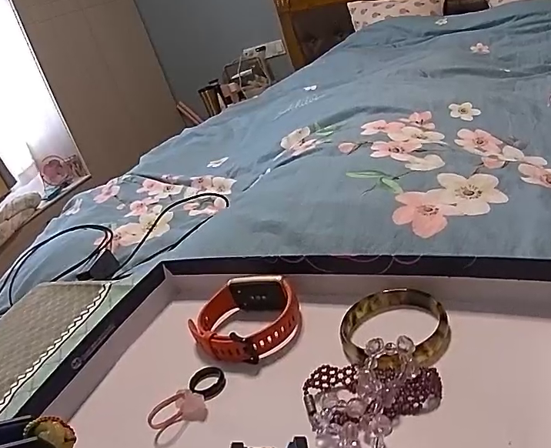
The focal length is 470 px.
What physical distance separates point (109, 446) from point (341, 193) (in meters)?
0.41

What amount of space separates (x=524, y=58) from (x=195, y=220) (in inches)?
45.88

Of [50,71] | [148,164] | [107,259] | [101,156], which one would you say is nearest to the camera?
[107,259]

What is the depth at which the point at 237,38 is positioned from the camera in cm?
260.8

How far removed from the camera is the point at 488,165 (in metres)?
0.59

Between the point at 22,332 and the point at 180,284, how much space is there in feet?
0.65

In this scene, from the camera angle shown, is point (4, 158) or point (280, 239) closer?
point (280, 239)

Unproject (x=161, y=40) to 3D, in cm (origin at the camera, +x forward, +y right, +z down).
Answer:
(284.3, -70.2, -121.7)

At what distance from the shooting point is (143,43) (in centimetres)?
282.1

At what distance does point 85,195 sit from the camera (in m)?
1.18

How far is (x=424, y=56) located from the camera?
4.406 ft

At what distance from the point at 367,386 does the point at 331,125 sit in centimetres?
71.9

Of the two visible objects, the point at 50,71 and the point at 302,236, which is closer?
the point at 302,236

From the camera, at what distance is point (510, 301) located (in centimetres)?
24.4

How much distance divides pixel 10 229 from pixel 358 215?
204.8cm

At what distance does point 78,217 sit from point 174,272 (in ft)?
2.56

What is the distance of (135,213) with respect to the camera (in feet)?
3.23

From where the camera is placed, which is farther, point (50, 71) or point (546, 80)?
point (50, 71)

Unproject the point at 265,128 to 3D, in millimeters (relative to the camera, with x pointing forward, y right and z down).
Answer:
(1137, -22, -233)

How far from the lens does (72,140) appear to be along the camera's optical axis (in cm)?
240.4

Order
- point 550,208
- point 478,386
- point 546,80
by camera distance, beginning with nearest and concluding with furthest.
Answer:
point 478,386, point 550,208, point 546,80

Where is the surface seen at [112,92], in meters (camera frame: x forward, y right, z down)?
(2.624, -0.935, -0.816)

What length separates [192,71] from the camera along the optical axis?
2872 millimetres
